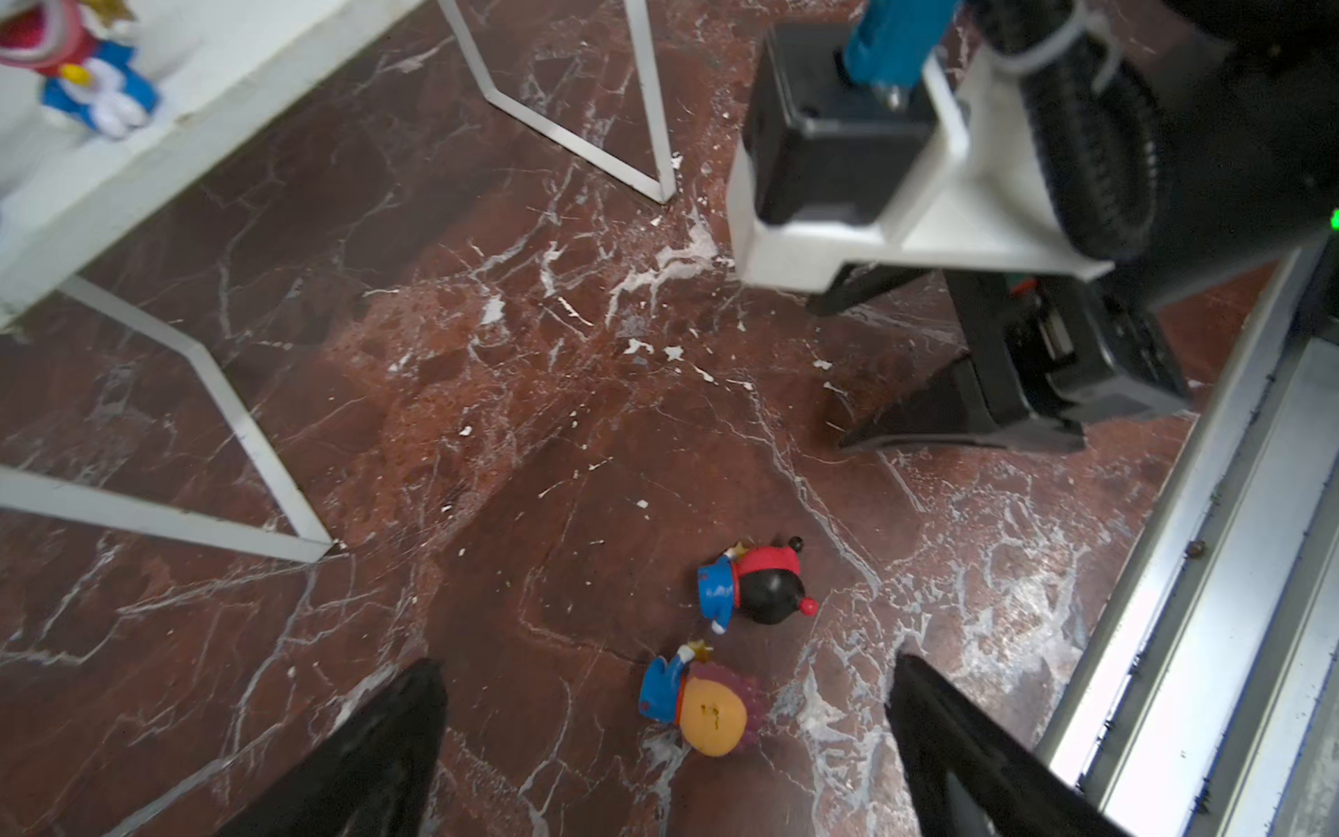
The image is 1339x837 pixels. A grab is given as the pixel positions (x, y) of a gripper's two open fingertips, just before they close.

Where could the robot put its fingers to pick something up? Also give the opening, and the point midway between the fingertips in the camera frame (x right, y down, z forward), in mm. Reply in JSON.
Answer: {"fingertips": [[742, 529], [771, 654]], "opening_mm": 50, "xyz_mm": [40, 72, 209]}

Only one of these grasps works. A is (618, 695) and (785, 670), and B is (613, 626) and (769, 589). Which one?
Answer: A

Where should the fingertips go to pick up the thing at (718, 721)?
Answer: [[642, 626], [782, 765]]

